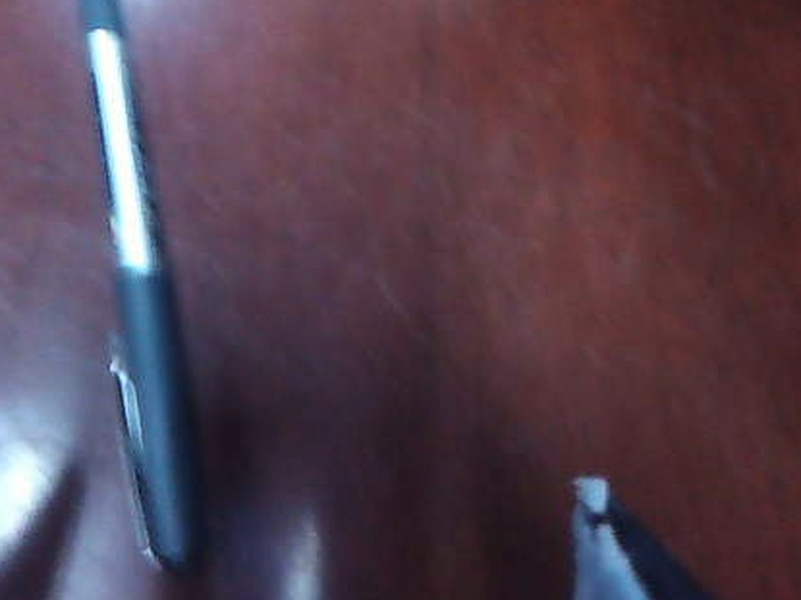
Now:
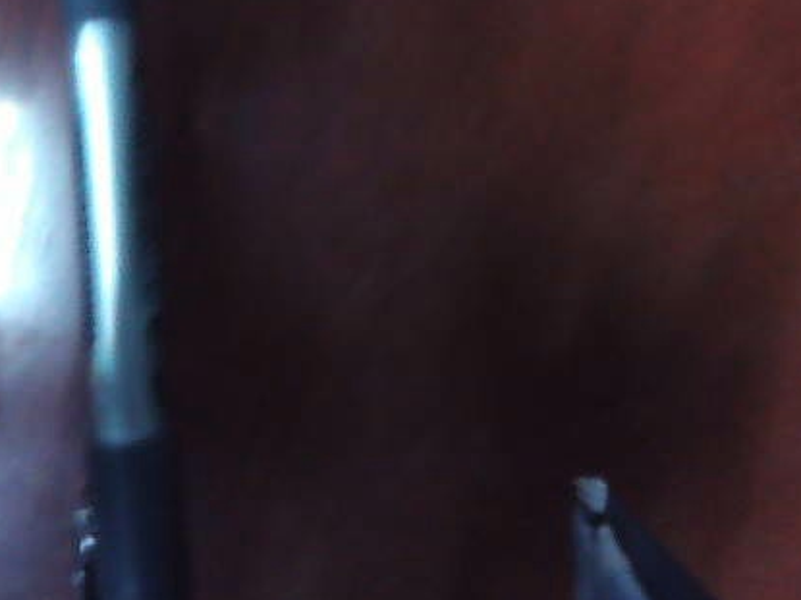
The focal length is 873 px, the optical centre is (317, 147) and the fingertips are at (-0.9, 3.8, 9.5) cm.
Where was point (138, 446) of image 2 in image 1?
[148, 277]
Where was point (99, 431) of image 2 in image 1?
[123, 271]
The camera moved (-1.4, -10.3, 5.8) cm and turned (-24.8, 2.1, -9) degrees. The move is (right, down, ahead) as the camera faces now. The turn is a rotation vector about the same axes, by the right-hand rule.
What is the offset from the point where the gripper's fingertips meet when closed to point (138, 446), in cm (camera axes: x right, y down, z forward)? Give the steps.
In image 1: (148, 277)
Lens distortion: small
Corrected for the turn = (148, 277) rotated by (24.8, -2.1, 9) degrees = (119, -141)
Disparity in y = -141 - 446 = -587 px
Pixels from centre = -141 - 147 = -288 px
Depth = (focal length * move down - pixels from centre * move ahead) / disparity = (873 * (-10.3) - (-288) * 5.8) / (-587) = (-8991.9 - (-1670.4)) / (-587) = -7321.5 / (-587) = 12.5 cm
Right of the camera = (x - centre x) * depth / focal length = (138 - 317) * 12.5 / 873 = -2.6 cm
Down from the camera = (y - centre y) * depth / focal length = (446 - 147) * 12.5 / 873 = 4.3 cm
From the fingertips = (right, down, depth) - fingertips = (-2.6, 4.3, 12.5) - (-0.9, 3.8, 9.5) = (-1.7, 0.5, 3.0) cm
If I closed now, would that point be between the fingertips? no
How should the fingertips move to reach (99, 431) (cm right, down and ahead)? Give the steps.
In image 1: (123, 271)
Lens distortion: small
Corrected for the turn = (123, 271) rotated by (24.8, -2.1, 9) degrees = (93, -151)
Disparity in y = -151 - 431 = -582 px
Pixels from centre = -151 - 147 = -298 px
Depth = (focal length * move down - pixels from centre * move ahead) / disparity = (873 * (-10.3) - (-298) * 5.8) / (-582) = (-8991.9 - (-1728.4)) / (-582) = -7263.5 / (-582) = 12.5 cm
Right of the camera = (x - centre x) * depth / focal length = (99 - 317) * 12.5 / 873 = -3.1 cm
Down from the camera = (y - centre y) * depth / focal length = (431 - 147) * 12.5 / 873 = 4.1 cm
From the fingertips = (right, down, depth) - fingertips = (-3.1, 4.1, 12.5) - (-0.9, 3.8, 9.5) = (-2.2, 0.3, 3.0) cm
If I closed now, would that point be between the fingertips? no
